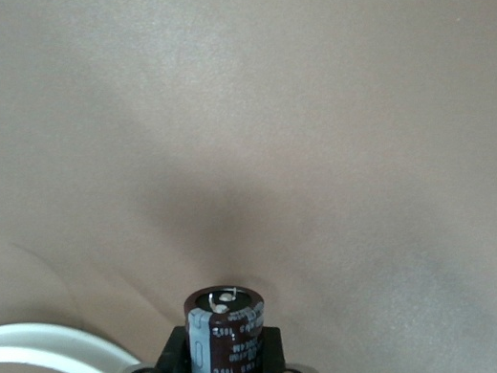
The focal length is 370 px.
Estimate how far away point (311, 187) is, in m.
0.17
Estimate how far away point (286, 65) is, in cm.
16.2
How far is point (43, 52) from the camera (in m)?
0.16
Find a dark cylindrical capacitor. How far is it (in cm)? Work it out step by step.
Position in the image: (223, 313)
Endpoints: (191, 356), (261, 356)
Apparent span = 261 - 191 = 70 px
Actual span ~ 2.5 cm
Depth = focal length * actual span / apparent span = 370 * 2.5 / 70 = 13.2 cm
